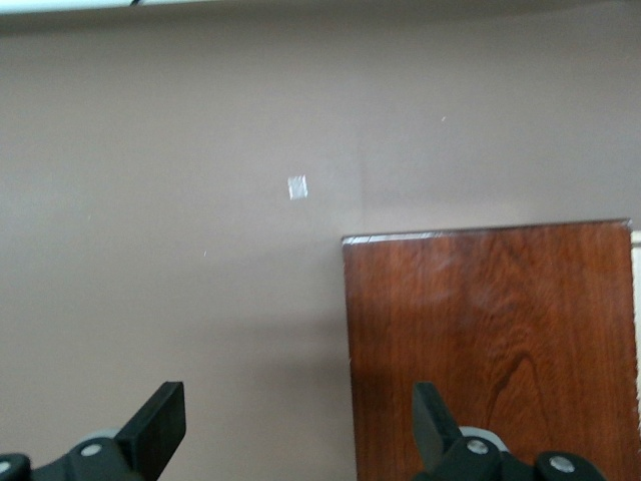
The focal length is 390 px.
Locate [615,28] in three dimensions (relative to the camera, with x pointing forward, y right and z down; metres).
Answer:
(0.532, 0.402, -0.298)

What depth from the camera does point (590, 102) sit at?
53.6cm

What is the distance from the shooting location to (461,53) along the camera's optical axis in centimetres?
54.2

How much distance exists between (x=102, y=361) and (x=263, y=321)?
25.2 cm

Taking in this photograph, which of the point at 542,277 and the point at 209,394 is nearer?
the point at 542,277

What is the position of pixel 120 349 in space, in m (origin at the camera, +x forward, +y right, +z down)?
(0.574, -0.302, 0.155)

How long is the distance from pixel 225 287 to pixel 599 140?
0.567m

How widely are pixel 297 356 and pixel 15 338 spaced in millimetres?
429

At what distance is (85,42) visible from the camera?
56.5 cm

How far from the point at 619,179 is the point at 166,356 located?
0.695 m

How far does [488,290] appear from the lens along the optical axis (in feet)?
1.129

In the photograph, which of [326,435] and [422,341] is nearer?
[422,341]

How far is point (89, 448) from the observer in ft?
0.344

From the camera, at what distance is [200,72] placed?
559 millimetres

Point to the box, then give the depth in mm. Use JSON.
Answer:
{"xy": [491, 341], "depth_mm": 345}

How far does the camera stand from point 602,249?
1.113 ft

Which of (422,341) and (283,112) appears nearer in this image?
(422,341)

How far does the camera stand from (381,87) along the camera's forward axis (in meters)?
0.548
